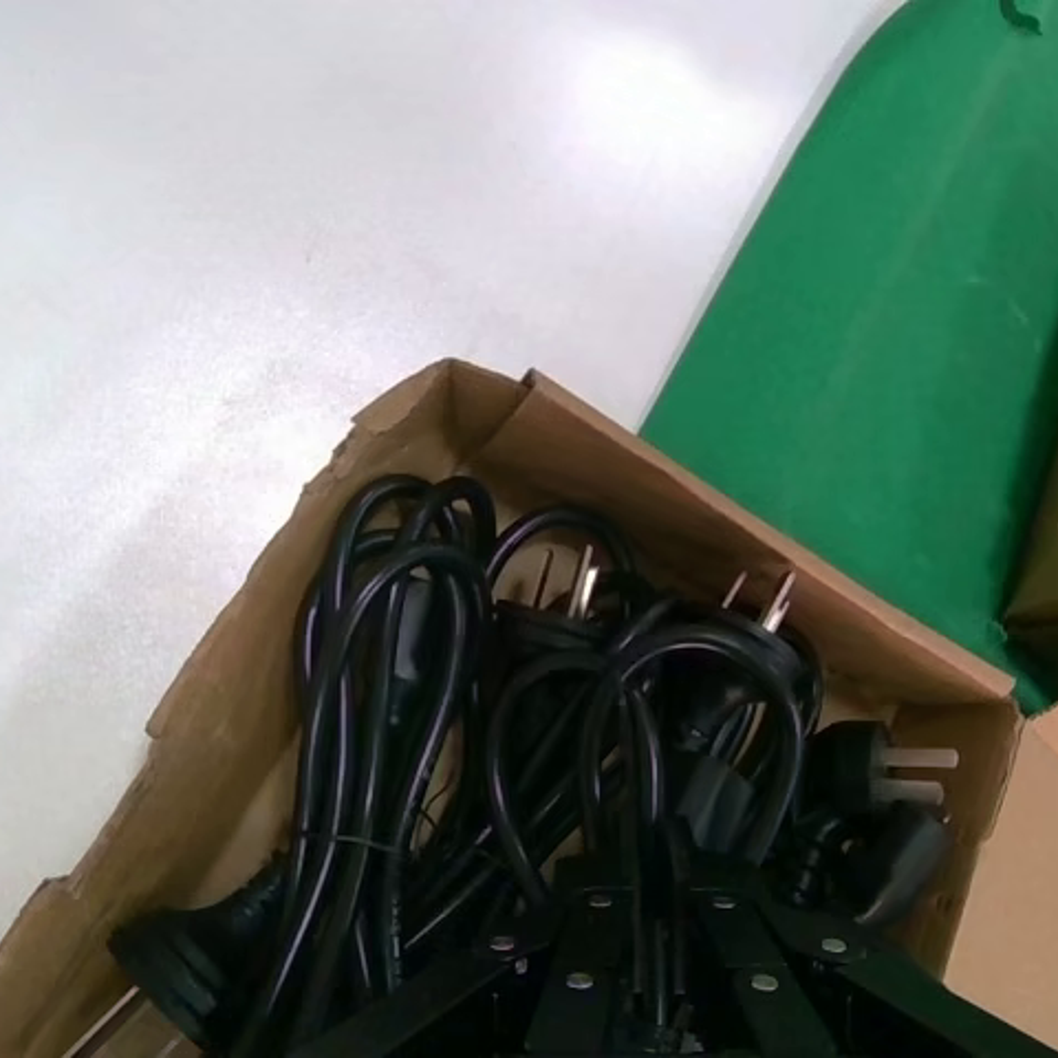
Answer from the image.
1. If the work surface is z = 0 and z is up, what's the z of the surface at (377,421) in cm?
About 4.1 cm.
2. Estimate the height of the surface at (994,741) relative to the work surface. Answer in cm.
About 5.3 cm.
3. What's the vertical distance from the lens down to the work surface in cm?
About 26.2 cm.
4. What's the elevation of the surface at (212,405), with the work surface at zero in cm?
About 0.0 cm.
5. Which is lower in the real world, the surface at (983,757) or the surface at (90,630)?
The surface at (90,630).
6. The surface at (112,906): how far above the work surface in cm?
About 3.1 cm.
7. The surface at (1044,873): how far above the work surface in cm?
About 4.9 cm.
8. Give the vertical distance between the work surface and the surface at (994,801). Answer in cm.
About 5.8 cm.
